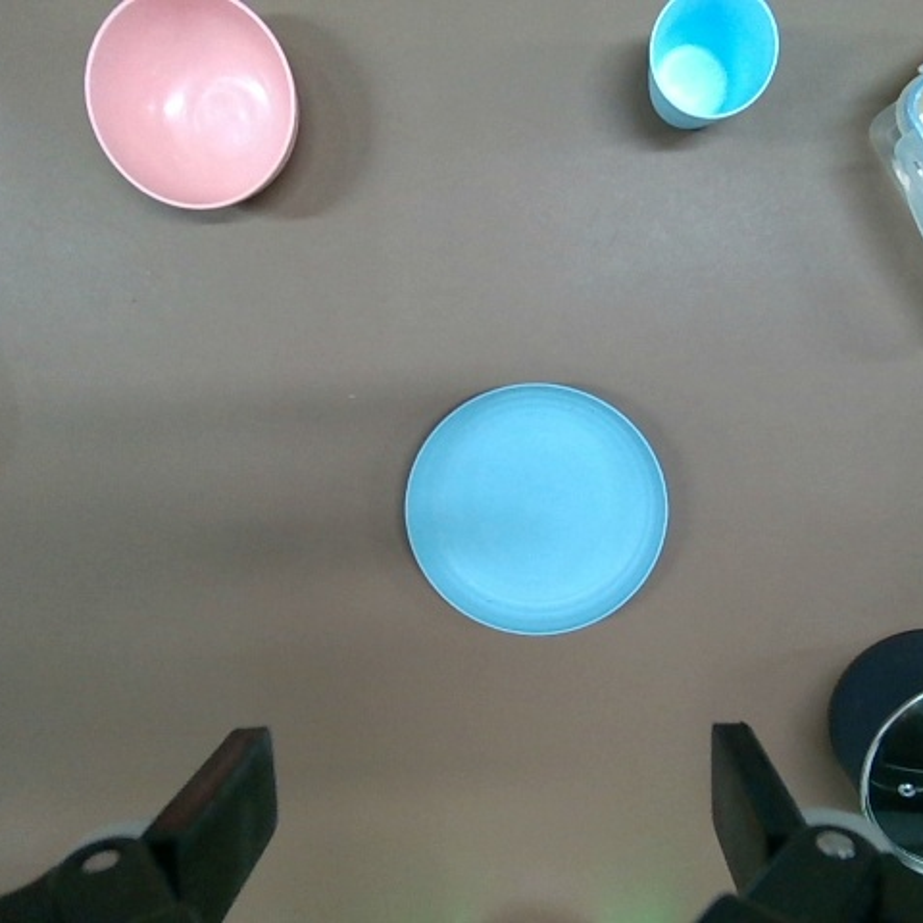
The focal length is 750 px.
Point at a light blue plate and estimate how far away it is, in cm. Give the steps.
Location: (537, 500)
Endpoints: (406, 509), (666, 509)
Span in the image = 666 - 406 = 260 px
Physical span ~ 20.2 cm
Depth = focal length * physical span / span in the image = 750 * 20.2 / 260 = 58.3 cm
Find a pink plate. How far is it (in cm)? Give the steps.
Location: (191, 95)
Endpoints: (87, 104), (297, 104)
Span in the image = 297 - 87 = 210 px
Physical span ~ 13.1 cm
Depth = focal length * physical span / span in the image = 750 * 13.1 / 210 = 46.8 cm
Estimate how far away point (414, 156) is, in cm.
53.1
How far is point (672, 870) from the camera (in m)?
0.658
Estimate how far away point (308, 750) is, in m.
0.636
